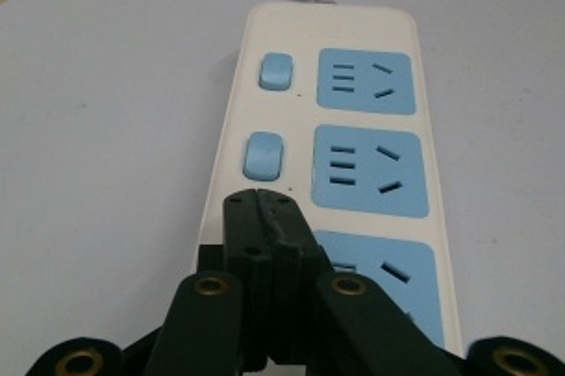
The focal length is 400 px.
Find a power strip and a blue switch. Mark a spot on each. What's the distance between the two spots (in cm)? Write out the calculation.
Power strip: pixel (326, 139), depth ≈ 13.5 cm
Blue switch: pixel (263, 143), depth ≈ 13.2 cm
Gap across the image ≈ 2.1 cm
Depth gap = 13.5 - 13.2 = 0.3 cm
Distance = √(gap across the image² + depth gap²) = √(2.1² + 0.3²) = 2.1 cm
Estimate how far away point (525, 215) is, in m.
0.151
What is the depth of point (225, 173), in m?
0.130
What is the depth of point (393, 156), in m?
0.131
